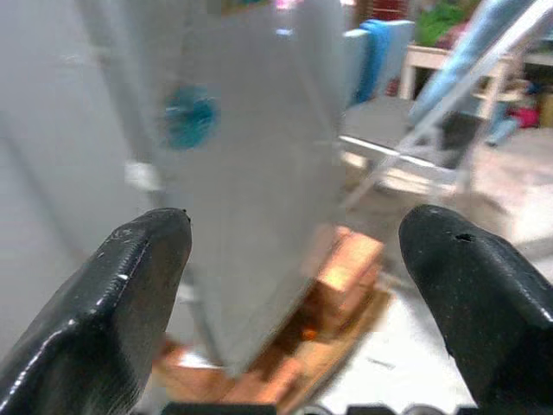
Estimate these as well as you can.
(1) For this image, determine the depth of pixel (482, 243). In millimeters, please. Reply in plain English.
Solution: Looks like 73 millimetres.
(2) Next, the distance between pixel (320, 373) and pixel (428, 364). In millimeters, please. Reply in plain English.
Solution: Best guess: 283 millimetres.
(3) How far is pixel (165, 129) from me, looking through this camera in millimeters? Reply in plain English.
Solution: Close to 365 millimetres.
